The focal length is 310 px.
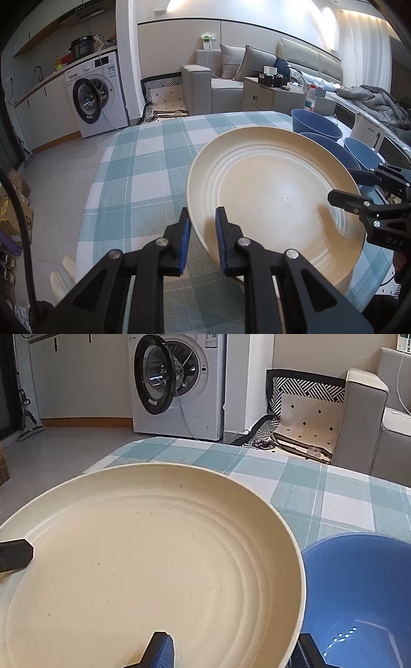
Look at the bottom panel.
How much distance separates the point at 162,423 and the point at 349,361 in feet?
4.136

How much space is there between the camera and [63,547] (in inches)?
7.26

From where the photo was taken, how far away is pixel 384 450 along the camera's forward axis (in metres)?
1.177

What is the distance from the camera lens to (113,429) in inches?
85.16

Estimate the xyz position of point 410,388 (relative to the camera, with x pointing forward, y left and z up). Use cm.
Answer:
(143.4, -118.3, 75.4)

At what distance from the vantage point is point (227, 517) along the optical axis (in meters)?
0.188

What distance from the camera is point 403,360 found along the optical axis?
4.559 feet

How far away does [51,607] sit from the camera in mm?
148

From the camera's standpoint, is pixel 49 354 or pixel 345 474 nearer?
pixel 345 474

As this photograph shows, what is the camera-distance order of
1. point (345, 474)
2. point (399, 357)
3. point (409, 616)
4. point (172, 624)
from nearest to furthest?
point (172, 624)
point (409, 616)
point (345, 474)
point (399, 357)

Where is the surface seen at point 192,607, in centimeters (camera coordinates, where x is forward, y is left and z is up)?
(14.6, 0.7, -5.3)

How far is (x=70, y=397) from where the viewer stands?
7.174 feet

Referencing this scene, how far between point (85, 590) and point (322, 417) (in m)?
2.090

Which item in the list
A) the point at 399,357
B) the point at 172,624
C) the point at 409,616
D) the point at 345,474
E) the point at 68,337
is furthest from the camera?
the point at 68,337

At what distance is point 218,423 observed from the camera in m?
1.725

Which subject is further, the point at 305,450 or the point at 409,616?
the point at 305,450

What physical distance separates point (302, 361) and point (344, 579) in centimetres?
198.0

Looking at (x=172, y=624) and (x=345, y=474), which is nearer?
(x=172, y=624)

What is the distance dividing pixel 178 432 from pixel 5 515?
1096mm

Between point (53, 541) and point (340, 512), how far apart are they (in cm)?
35.2

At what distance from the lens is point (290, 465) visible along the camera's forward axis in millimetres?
509

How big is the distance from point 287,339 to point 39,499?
2.046 m

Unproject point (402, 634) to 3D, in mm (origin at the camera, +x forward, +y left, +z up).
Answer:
(193, -162, -103)
